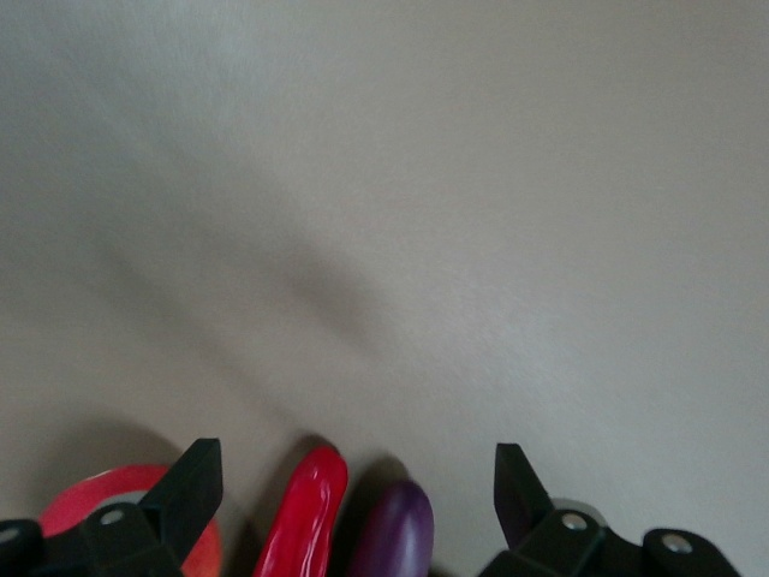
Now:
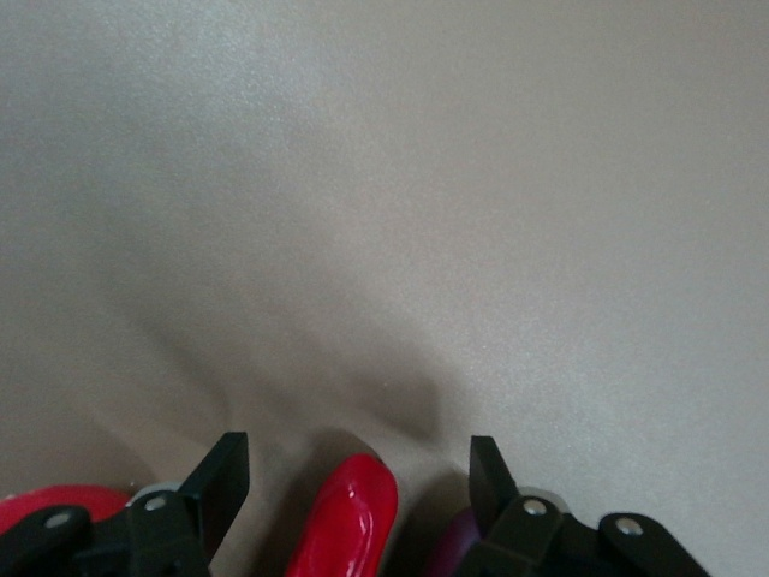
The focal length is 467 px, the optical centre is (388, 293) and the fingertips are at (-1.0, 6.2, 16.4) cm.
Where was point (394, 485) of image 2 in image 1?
[346, 471]
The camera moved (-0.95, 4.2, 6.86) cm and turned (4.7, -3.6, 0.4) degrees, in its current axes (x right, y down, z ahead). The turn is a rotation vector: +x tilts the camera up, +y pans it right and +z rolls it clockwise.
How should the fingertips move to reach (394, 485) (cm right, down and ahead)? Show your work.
Match in image 1: (346, 471)
Lens distortion: small
Without the rotation = (346, 471) rotated by (-4.7, 3.6, -0.4) degrees = (376, 516)
Shift in y = 516 - 485 = 31 px
Pixels from centre = 516 - 293 = 223 px
Depth = (focal length * move down - pixels from centre * move ahead) / shift = (467 * 4.2 - 223 * 6.86) / 31 = (1961.4 - 1529.78) / 31 = 431.62 / 31 = 13.9 cm
Right of the camera = (x - centre x) * depth / focal length = (394 - 388) * 13.9 / 467 = 0.2 cm
Down from the camera = (y - centre y) * depth / focal length = (485 - 293) * 13.9 / 467 = 5.7 cm
From the fingertips = (right, down, depth) - fingertips = (0.2, 5.7, 13.9) - (-1.0, 6.2, 16.4) = (1.2, -0.5, -2.5) cm
If I closed now, would that point be between the fingertips? yes
